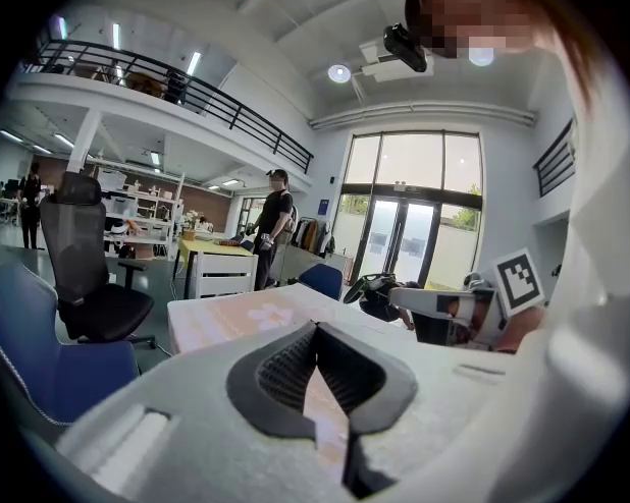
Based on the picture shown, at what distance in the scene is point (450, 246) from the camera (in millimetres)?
2693

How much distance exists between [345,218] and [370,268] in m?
1.557

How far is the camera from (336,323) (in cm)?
58.8

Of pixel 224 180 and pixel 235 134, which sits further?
pixel 224 180

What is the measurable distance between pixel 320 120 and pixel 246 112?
7.973 feet

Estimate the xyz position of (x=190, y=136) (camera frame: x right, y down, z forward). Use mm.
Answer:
(-2284, -2076, 1929)

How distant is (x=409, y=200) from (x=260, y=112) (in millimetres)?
4352

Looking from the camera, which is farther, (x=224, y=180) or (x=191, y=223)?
(x=224, y=180)

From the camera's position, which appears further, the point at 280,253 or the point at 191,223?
the point at 280,253

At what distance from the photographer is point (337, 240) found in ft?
14.087

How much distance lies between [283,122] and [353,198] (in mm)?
3014

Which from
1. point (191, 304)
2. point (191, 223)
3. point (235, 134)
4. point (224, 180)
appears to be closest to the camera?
point (191, 304)

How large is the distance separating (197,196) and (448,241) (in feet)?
28.959

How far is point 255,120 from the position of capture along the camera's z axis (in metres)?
2.959

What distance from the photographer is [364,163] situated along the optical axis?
3.947 meters

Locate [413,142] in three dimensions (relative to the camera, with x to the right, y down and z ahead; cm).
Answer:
(261.6, -291.5, 313.3)

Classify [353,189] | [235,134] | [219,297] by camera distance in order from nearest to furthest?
1. [219,297]
2. [235,134]
3. [353,189]

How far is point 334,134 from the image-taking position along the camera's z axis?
4.258 metres

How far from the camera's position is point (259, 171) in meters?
3.563

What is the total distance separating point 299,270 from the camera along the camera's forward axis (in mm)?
3327

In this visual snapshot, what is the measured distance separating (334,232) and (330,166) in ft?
6.722

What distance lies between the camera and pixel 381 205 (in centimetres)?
362.4

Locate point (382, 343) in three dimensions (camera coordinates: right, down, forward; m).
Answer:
(0.245, 0.338, 0.486)
